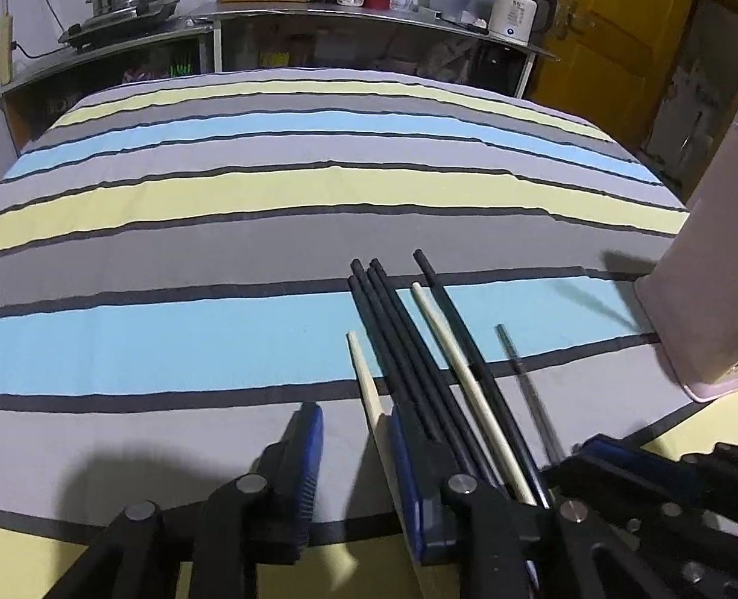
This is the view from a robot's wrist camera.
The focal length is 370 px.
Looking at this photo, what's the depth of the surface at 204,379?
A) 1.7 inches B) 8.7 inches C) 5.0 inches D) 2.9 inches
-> C
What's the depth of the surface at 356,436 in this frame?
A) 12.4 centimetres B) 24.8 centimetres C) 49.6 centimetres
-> A
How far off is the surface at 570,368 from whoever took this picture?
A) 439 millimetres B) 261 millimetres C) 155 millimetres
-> C
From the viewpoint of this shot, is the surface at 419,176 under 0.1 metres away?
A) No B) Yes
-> A
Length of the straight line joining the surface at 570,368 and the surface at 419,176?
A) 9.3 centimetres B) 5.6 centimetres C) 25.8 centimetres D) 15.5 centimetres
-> D
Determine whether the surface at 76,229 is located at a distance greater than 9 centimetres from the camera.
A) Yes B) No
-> A
